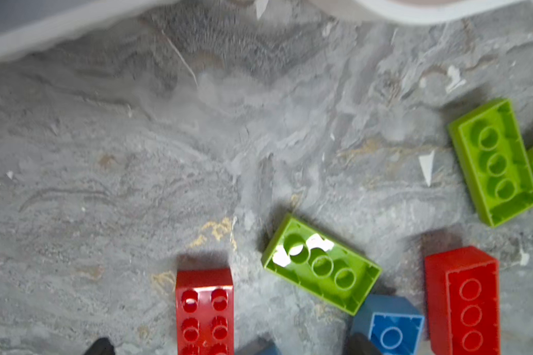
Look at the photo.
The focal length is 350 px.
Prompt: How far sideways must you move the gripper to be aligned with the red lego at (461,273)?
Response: 13.4 centimetres right

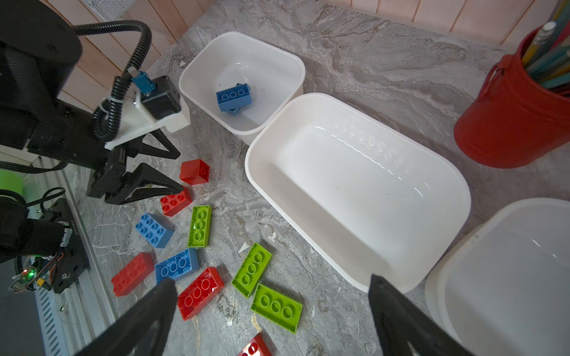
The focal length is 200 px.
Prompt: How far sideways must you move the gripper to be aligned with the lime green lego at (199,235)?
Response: 12.9 centimetres left

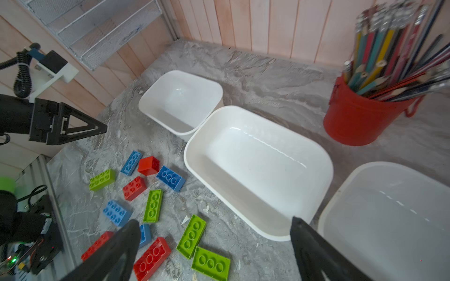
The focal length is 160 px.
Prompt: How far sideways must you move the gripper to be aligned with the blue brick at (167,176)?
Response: 11.7 centimetres left

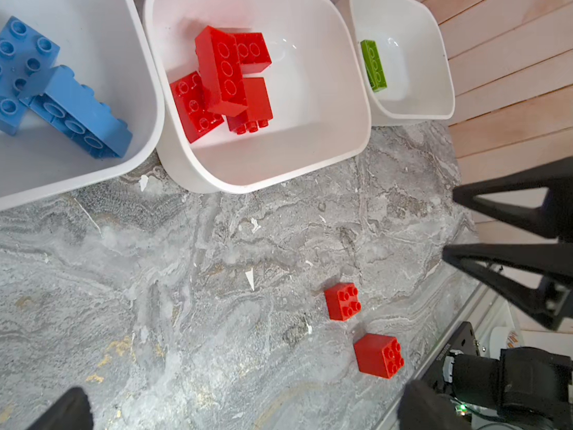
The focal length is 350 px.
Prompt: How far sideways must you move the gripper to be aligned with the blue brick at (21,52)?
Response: 14.5 centimetres left

